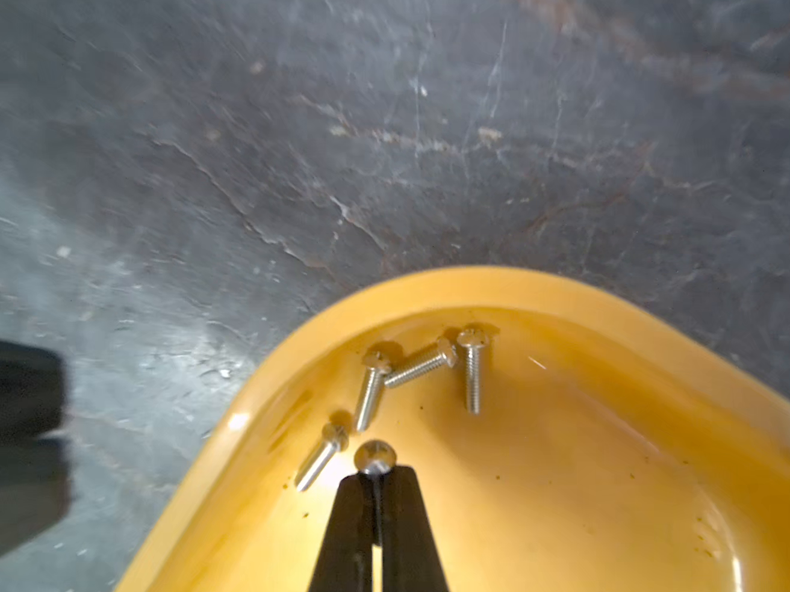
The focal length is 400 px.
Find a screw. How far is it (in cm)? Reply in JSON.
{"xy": [438, 356], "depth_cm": 12.6}
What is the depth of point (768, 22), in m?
0.115
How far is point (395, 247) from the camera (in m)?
0.130
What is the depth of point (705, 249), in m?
0.120
